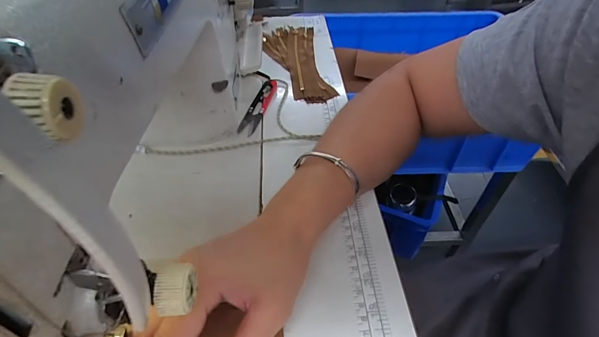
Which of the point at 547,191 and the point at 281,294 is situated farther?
the point at 547,191

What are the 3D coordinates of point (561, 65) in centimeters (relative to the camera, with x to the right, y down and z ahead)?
(18.4, -7.2, 23.8)

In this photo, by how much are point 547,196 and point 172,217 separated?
1.395 m

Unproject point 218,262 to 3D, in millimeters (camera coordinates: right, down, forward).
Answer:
(-50, 57, 207)

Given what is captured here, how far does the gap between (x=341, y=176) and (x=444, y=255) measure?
877 millimetres

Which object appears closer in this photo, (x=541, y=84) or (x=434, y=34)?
(x=541, y=84)

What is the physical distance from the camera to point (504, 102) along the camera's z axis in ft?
0.907

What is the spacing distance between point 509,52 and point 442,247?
84.4 centimetres

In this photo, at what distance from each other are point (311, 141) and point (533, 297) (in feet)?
0.882

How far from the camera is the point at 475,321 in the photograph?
37.1 centimetres

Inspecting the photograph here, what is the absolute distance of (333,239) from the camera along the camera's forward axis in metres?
0.298

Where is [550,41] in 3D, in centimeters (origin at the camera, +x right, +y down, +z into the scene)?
(18.0, -9.1, 24.3)

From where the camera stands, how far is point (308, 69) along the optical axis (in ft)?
1.590

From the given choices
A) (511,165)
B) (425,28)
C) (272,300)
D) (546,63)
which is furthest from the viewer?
(425,28)

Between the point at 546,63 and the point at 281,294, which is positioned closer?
the point at 281,294

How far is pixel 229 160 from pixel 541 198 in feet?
4.319

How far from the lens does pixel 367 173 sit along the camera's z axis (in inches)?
11.73

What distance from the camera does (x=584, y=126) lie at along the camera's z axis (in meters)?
0.243

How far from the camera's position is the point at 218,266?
8.06 inches

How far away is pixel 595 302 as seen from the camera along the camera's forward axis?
20.5cm

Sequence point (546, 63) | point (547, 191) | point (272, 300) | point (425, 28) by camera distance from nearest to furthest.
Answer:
point (272, 300)
point (546, 63)
point (425, 28)
point (547, 191)

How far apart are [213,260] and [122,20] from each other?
0.137 meters

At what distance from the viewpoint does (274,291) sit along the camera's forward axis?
214mm
